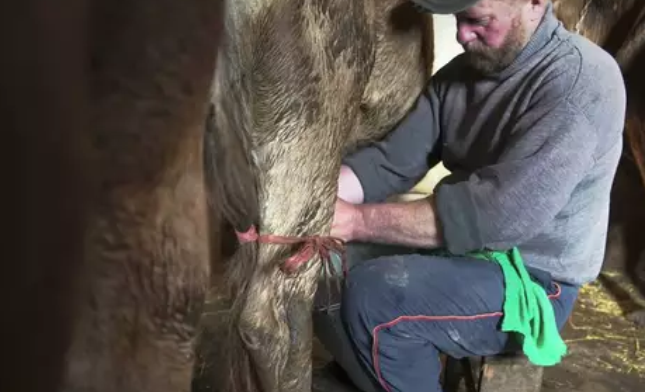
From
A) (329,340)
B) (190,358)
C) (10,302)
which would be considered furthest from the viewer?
(329,340)

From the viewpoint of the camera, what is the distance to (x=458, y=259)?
211 centimetres

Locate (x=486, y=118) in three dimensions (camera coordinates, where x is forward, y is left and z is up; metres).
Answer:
(2.15, -0.44, 0.21)

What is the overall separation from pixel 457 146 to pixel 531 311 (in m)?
0.52

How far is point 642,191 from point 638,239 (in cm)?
23

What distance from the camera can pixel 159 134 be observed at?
0.70 metres

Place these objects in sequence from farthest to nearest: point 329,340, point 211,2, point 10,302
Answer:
point 329,340
point 211,2
point 10,302

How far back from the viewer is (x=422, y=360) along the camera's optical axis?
2145 millimetres

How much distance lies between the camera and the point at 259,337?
1.85 metres

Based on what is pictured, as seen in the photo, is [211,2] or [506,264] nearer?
[211,2]

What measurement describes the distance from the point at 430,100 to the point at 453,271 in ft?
1.86

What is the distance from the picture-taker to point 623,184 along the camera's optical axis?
396cm

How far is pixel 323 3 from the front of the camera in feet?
5.39

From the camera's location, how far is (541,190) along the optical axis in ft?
6.13

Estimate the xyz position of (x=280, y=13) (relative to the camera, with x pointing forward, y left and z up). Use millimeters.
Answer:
(1553, 82, 355)

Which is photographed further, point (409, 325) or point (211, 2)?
point (409, 325)

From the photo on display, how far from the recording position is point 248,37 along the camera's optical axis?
1.54m

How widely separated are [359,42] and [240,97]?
0.42 meters

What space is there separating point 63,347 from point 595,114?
1.69 metres

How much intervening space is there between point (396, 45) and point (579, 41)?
0.54 metres

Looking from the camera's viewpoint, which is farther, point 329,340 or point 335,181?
point 329,340

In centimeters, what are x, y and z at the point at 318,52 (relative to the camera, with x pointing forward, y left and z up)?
(167, 1, 30)

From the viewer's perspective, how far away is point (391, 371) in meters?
2.15
